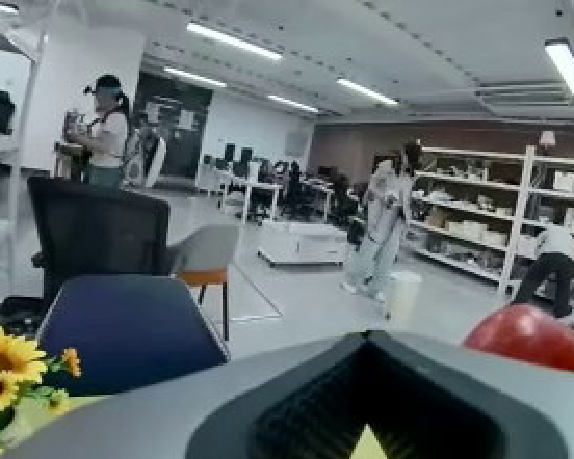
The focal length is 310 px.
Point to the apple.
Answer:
(539, 341)

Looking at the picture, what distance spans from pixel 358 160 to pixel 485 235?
2.670 meters

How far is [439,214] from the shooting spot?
458.4 cm

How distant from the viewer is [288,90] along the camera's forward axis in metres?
5.149

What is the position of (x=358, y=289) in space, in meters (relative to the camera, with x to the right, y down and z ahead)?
(0.708, 0.624, 3.135)

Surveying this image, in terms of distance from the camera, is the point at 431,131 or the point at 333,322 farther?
the point at 431,131

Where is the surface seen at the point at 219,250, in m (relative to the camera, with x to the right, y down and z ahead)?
(-0.363, 0.114, 1.730)

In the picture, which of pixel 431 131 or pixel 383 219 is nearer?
pixel 383 219

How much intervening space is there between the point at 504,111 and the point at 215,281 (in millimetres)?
4480

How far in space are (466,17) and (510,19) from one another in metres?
0.428

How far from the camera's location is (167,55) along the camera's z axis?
5.118 meters

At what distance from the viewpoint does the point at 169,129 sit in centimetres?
551.9

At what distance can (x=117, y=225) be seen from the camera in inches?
39.67

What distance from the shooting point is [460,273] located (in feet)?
14.152

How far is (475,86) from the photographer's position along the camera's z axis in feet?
11.977

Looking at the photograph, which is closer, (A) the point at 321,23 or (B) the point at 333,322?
(B) the point at 333,322

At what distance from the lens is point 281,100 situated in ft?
17.138

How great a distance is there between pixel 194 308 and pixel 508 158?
4.574m
